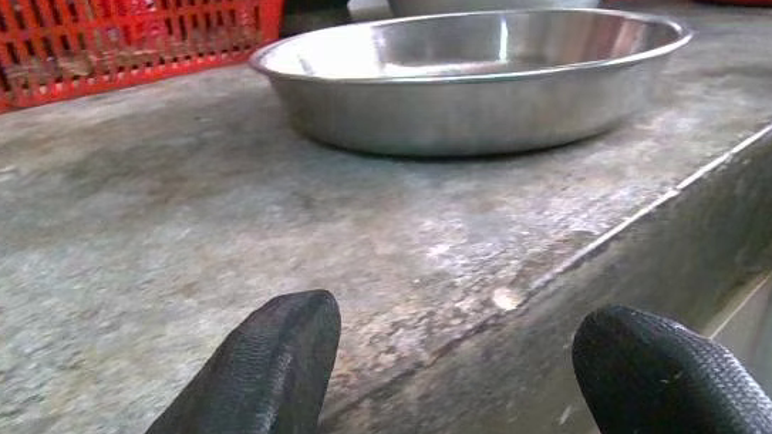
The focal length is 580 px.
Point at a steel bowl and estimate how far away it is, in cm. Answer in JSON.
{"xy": [526, 80], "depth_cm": 18.9}
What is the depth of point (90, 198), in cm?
20.6
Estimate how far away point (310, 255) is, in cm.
15.7
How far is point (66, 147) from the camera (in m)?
0.27
